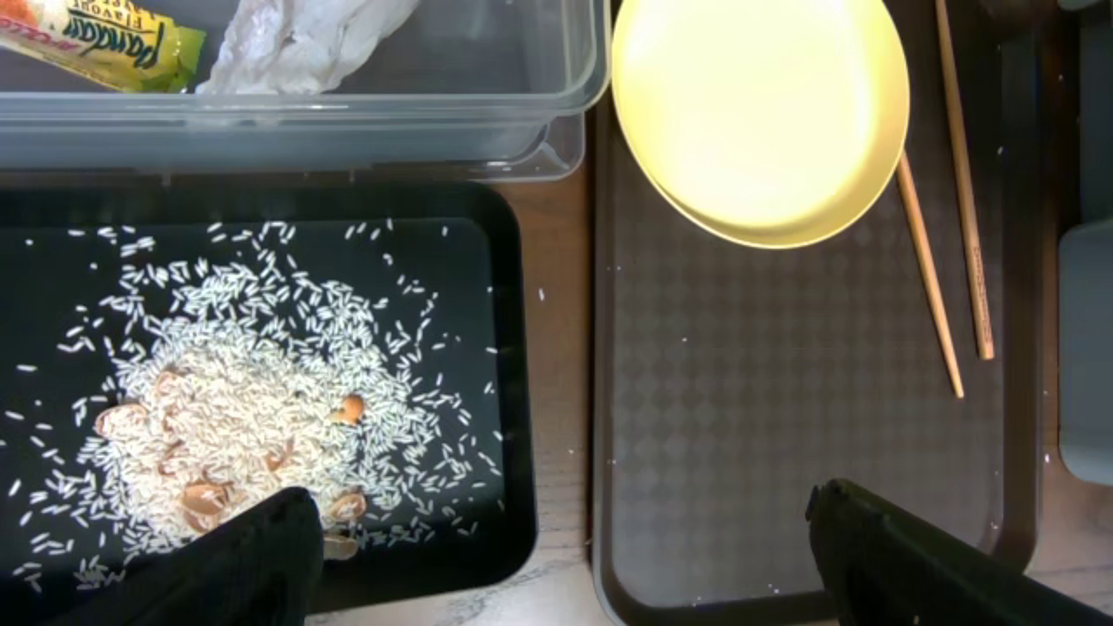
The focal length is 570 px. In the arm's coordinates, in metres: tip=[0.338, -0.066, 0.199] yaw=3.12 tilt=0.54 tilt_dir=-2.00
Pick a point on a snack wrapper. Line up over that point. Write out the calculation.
Snack wrapper: pixel (106, 40)
Going straight down, the gripper lands at: (465, 392)
Error right in the picture ≈ -0.159 m
Error up in the picture ≈ 0.156 m
Picture right, in the arm's axes = (cos(yaw), sin(yaw)) = (cos(3.12), sin(3.12)) = (-1.000, 0.022)
Picture up, in the arm's axes = (-sin(yaw), cos(yaw)) = (-0.022, -1.000)
Move = error right · picture right + error up · picture up = -0.159 · (-1.000, 0.022) + 0.156 · (-0.022, -1.000) = (0.156, -0.159) m
New position = tip + move = (0.338, -0.066) + (0.156, -0.159) = (0.494, -0.225) m
Length of the move = √(0.156² + (-0.159)²) = 0.223 m
Already lined up (within 0.02 m)? 0.223 ≥ 0.02, so no
